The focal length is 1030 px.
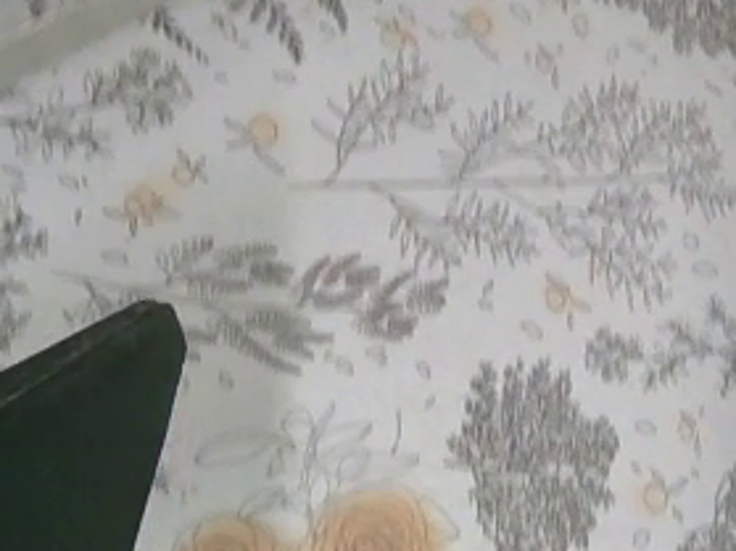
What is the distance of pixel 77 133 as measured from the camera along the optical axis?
0.29 m

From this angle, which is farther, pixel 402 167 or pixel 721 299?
pixel 721 299

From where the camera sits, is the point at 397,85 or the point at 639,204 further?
the point at 639,204

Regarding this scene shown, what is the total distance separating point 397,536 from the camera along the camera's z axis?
297 millimetres

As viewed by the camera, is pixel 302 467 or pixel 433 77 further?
pixel 433 77

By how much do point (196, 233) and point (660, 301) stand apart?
15.8 cm

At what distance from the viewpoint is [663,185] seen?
35.7 cm

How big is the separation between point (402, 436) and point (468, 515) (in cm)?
3.1

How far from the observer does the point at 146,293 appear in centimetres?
28.6

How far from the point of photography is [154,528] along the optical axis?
27.5cm

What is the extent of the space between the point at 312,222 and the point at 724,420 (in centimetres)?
15.8

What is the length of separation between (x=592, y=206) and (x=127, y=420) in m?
0.23

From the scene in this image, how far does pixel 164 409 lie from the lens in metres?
0.15

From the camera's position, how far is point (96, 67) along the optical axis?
29.4 cm

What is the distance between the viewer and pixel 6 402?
0.369ft

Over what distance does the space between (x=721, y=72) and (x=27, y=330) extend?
10.30 inches

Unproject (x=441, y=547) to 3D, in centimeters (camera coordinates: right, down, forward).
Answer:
(2.2, 7.8, 30.0)

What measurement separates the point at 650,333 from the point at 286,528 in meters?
0.14

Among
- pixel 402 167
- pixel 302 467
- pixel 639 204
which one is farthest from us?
pixel 639 204

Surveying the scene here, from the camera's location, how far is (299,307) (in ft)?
0.98

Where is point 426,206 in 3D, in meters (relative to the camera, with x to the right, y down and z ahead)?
(0.019, -0.022, 0.321)

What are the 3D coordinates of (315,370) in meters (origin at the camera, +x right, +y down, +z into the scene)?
(-0.014, 0.027, 0.298)

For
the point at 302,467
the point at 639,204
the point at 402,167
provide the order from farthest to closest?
the point at 639,204 > the point at 402,167 > the point at 302,467
